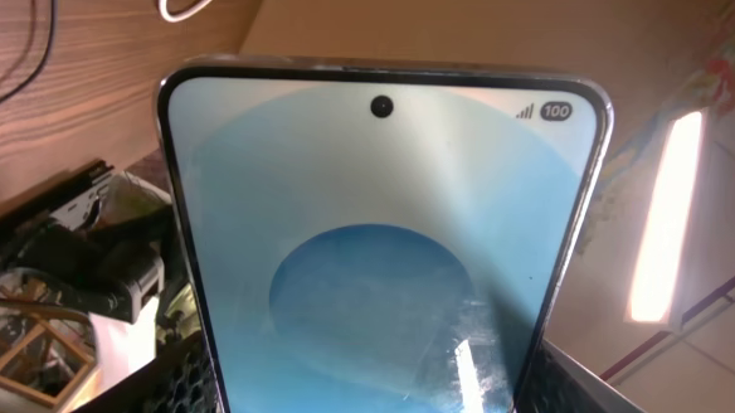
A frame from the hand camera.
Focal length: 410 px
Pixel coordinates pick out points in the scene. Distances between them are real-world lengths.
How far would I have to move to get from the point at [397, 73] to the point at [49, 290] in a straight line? Close to 54.0 cm.
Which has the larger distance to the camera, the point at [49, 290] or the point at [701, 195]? The point at [701, 195], it's more distant.
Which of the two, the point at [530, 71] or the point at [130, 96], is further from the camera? The point at [130, 96], by depth.
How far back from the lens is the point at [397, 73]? Somewhere near 6.2 cm.
